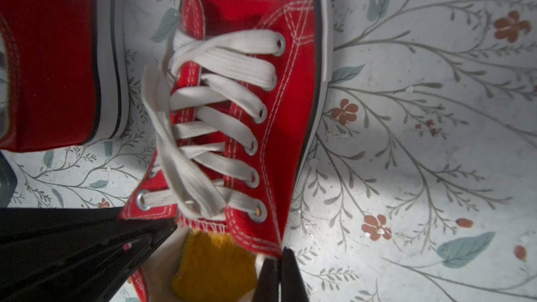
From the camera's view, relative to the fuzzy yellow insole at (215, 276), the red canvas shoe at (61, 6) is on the left.
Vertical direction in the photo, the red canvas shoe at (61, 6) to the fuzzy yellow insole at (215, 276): down.
